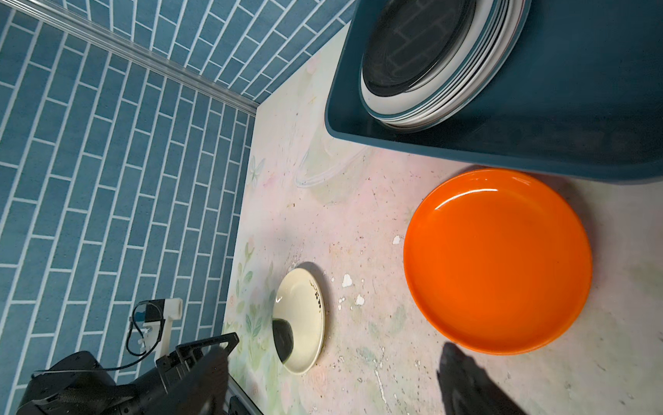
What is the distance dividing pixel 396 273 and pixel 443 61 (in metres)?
0.221

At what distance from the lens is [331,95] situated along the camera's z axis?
1.221 feet

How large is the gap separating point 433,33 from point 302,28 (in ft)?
1.303

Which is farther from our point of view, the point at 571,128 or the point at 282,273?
the point at 282,273

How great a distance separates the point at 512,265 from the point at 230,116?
85.0 cm

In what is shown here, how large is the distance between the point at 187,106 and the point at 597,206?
0.889 metres

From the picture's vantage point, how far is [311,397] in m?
0.393

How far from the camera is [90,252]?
1.974 ft

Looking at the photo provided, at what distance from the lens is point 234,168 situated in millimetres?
837

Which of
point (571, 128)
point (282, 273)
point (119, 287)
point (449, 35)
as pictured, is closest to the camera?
point (571, 128)

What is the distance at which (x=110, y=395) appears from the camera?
301mm

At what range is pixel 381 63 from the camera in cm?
32.7

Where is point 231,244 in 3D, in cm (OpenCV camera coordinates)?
(-31.3, 11.0, 81.3)

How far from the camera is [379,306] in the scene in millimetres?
329

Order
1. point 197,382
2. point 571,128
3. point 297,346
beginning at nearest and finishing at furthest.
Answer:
1. point 197,382
2. point 571,128
3. point 297,346

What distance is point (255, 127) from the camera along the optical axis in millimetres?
820

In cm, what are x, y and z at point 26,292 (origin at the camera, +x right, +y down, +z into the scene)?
(-63.7, 16.5, 53.3)

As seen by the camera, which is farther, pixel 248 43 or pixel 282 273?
pixel 248 43

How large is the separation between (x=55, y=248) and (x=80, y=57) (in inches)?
16.79

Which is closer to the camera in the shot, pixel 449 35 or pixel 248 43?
pixel 449 35

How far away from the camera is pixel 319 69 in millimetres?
565

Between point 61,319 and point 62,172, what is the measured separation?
30.3cm

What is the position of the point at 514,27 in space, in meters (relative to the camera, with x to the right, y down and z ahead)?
(0.165, -0.152, 0.238)
